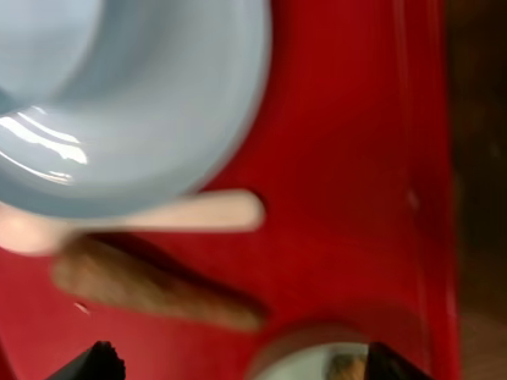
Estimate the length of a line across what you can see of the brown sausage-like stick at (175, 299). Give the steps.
Physical span ≈ 12.4 cm
Edge pixels: (57, 258), (257, 328)
Apparent span = sqrt((257 - 57)^2 + (328 - 258)^2) = 212 px
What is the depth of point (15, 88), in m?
0.20
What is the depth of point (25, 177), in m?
0.21
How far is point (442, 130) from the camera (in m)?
0.21
